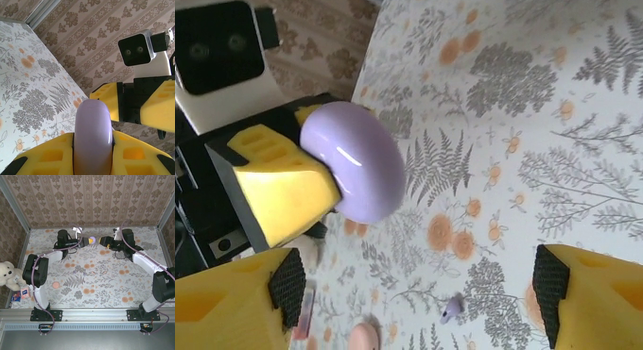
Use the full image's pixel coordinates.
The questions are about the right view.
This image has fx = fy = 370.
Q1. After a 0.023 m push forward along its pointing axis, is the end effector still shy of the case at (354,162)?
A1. yep

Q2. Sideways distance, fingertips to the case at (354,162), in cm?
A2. left 2.1 cm

